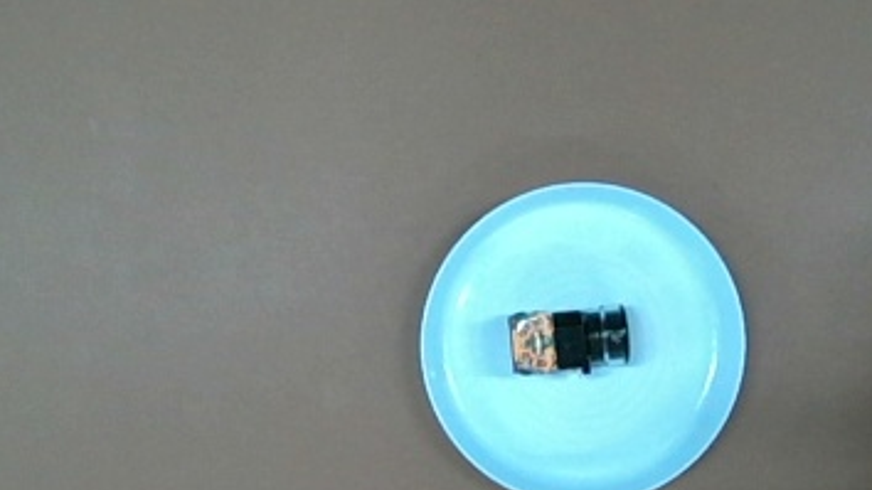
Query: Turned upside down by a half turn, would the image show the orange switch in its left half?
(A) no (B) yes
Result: (B)
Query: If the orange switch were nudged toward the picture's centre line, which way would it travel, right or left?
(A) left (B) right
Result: (A)
